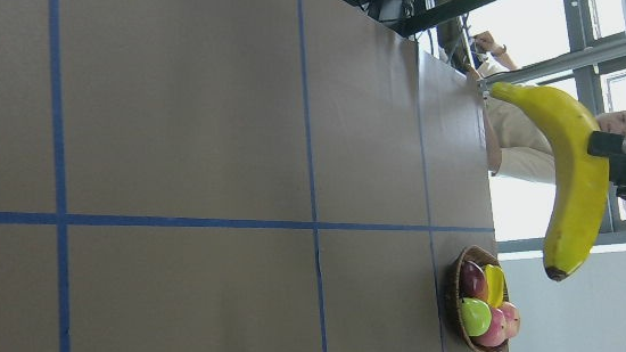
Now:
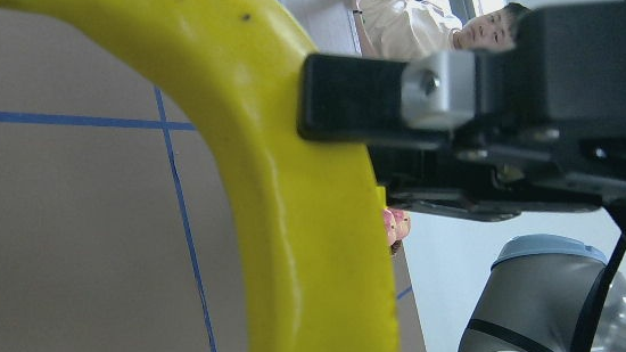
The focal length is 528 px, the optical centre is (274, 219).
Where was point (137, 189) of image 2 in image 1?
[288, 282]
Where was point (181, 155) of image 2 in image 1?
[325, 252]
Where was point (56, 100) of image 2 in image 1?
[240, 207]
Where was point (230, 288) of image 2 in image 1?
out of view
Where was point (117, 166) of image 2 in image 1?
[276, 262]
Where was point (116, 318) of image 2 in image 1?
out of view
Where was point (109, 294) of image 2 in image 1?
out of view
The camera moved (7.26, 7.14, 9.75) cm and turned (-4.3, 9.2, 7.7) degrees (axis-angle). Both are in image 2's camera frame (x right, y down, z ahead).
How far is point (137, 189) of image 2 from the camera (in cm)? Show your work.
Same point in image 1: (288, 282)
Lens distortion: small
Corrected for the turn = (288, 282) rotated by (4.3, -9.2, -7.7) degrees = (209, 246)
Disparity in x = 209 - 137 = 72 px
Pixels from centre = 209 - 274 = -65 px
Depth = (focal length × move right - pixels from centre × move ahead) / disparity = (528 × 7.26 - (-65) × 9.75) / 72 = (3833.28 - (-633.75)) / 72 = 4467.03 / 72 = 62.0 cm
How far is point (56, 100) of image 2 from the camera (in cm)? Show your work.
Same point in image 1: (240, 207)
Lens distortion: small
Corrected for the turn = (240, 207) rotated by (4.3, -9.2, -7.7) degrees = (149, 177)
Disparity in x = 149 - 56 = 93 px
Pixels from centre = 149 - 274 = -125 px
Depth = (focal length × move right - pixels from centre × move ahead) / disparity = (528 × 7.26 - (-125) × 9.75) / 93 = (3833.28 - (-1218.75)) / 93 = 5052.03 / 93 = 54.3 cm
